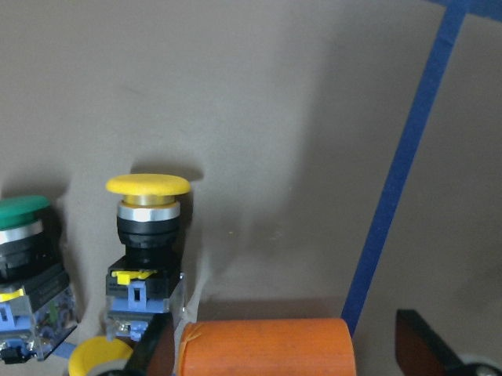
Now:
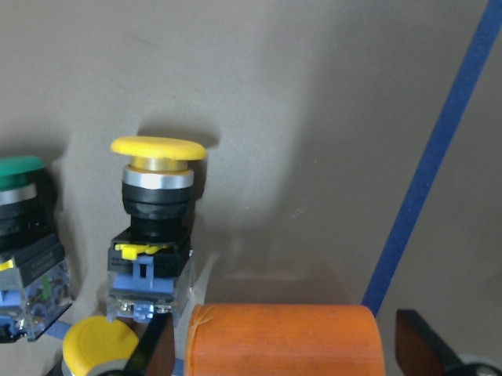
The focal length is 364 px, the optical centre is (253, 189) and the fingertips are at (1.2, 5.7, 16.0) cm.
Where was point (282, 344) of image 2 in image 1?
[263, 356]
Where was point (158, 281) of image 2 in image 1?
[151, 303]
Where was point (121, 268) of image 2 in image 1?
[118, 292]
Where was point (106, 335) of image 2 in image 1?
[107, 353]
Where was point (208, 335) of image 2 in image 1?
[197, 350]
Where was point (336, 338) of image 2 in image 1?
[313, 349]
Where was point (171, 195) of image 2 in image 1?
[159, 226]
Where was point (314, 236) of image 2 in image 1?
[293, 255]
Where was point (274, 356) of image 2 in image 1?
[256, 367]
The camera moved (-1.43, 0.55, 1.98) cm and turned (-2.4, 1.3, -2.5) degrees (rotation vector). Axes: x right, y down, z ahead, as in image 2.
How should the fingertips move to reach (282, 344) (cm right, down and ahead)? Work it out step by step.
Match in image 1: (263, 356)
Lens distortion: small
Without the rotation = (263, 356) rotated by (2.4, -1.3, 2.5) degrees = (248, 338)
Disparity in x = 248 − 282 = -34 px
Pixels from centre = 248 − 253 = -5 px
Depth = (focal length × move right − pixels from centre × move ahead) ÷ disparity = (364 × (-1.43) − (-5) × 1.98) ÷ (-34) = (-520.52 − (-9.9)) ÷ (-34) = -510.62 ÷ (-34) = 15.0 cm
Right of the camera = (x − centre x) × depth ÷ focal length = (282 − 253) × 15.0 ÷ 364 = 1.2 cm
Down from the camera = (y − centre y) × depth ÷ focal length = (344 − 189) × 15.0 ÷ 364 = 6.4 cm
From the fingertips = (right, down, depth) − fingertips = (1.2, 6.4, 15.0) − (1.2, 5.7, 16.0) = (0.0, 0.7, -1.0) cm
Would closing now pinch that exact spot? yes
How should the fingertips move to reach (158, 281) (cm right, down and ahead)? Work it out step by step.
Match in image 1: (151, 303)
Lens distortion: small
Without the rotation = (151, 303) rotated by (2.4, -1.3, 2.5) degrees = (139, 282)
Disparity in x = 139 − 158 = -19 px
Pixels from centre = 139 − 253 = -114 px
Depth = (focal length × move right − pixels from centre × move ahead) ÷ disparity = (364 × (-1.43) − (-114) × 1.98) ÷ (-19) = (-520.52 − (-225.72)) ÷ (-19) = -294.8 ÷ (-19) = 15.5 cm
Right of the camera = (x − centre x) × depth ÷ focal length = (158 − 253) × 15.5 ÷ 364 = -4.0 cm
Down from the camera = (y − centre y) × depth ÷ focal length = (281 − 189) × 15.5 ÷ 364 = 3.9 cm
From the fingertips = (right, down, depth) − fingertips = (-4.0, 3.9, 15.5) − (1.2, 5.7, 16.0) = (-5.2, -1.8, -0.5) cm
Would closing now pinch that exact spot? no
